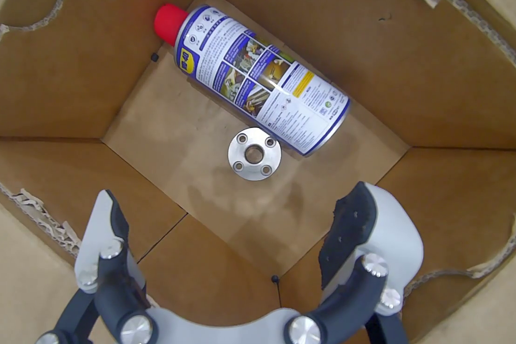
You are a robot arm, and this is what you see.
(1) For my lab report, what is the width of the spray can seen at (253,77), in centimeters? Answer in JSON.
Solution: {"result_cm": 5.8}
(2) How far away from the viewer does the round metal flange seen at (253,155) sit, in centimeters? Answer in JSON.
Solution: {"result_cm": 26.1}
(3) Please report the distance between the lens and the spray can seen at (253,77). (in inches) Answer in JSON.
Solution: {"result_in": 7.3}
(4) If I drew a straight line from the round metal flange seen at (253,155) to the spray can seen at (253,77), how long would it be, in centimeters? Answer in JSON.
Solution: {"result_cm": 9.5}
